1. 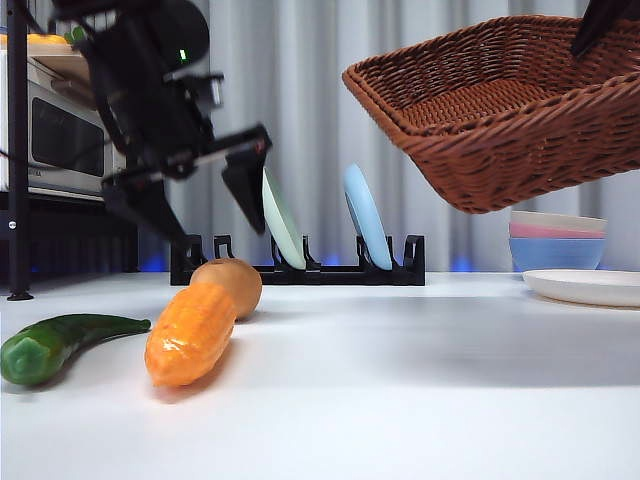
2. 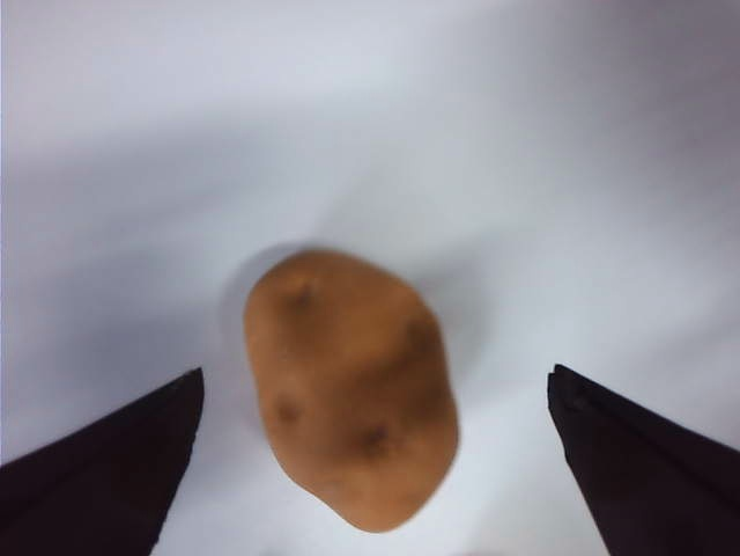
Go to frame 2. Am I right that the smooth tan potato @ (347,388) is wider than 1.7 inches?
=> yes
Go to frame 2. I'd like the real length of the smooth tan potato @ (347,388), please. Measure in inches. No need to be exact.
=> roughly 4 inches
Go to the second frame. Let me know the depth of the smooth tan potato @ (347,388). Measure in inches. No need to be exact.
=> roughly 6 inches
